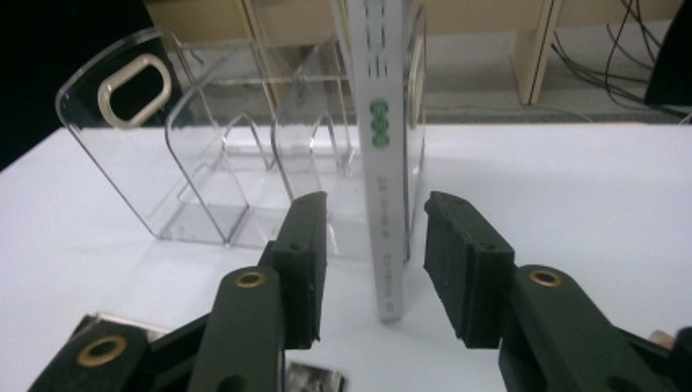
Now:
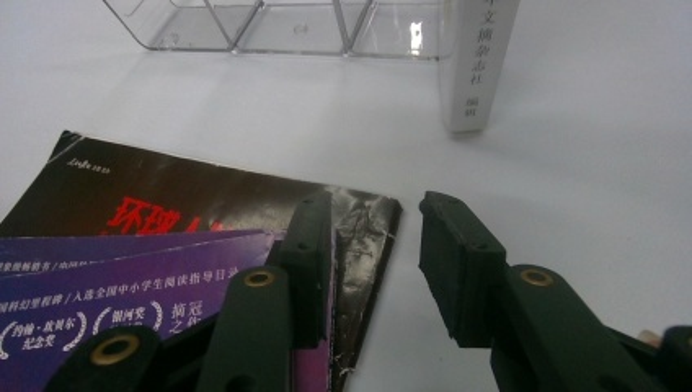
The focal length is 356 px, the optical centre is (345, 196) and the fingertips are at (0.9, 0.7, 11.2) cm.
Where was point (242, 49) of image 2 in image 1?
[233, 244]
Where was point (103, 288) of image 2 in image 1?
out of view
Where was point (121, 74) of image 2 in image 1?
[135, 258]
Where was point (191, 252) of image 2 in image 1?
out of view
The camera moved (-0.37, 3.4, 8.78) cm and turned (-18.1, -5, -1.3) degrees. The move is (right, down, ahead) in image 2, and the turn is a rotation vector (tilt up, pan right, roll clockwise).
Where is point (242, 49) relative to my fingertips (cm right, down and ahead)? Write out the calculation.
Match in image 1: (233, 244)
Lens distortion: small
Without the rotation = (233, 244) rotated by (18.1, 5, 1.3) degrees = (266, 128)
Parallax in y = 128 - 49 = 79 px
Pixels from centre = 128 - 196 = -68 px
Depth = (focal length × move down - pixels from centre × move ahead) / parallax = (356 × 3.4 - (-68) × 8.78) / 79 = (1210.4 - (-597.04)) / 79 = 1807.44 / 79 = 22.9 cm
Right of the camera = (x - centre x) × depth / focal length = (242 - 345) × 22.9 / 356 = -6.6 cm
Down from the camera = (y - centre y) × depth / focal length = (49 - 196) × 22.9 / 356 = -9.5 cm
From the fingertips = (right, down, depth) - fingertips = (-6.6, -9.5, 22.9) - (0.9, 0.7, 11.2) = (-7.5, -10.2, 11.7) cm
If I closed now, would that point be between the fingertips? no
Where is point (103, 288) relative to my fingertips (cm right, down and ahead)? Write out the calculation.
Match in image 1: out of view, so can't triangulate
Depth ≈ 13.9 cm
Right of the camera ≈ -9.6 cm
Down from the camera ≈ 3.6 cm
From the fingertips = (right, down, depth) - fingertips = (-9.6, 3.6, 13.9) - (0.9, 0.7, 11.2) = (-10.5, 2.9, 2.7) cm
If I closed now, would that point be between the fingertips? no
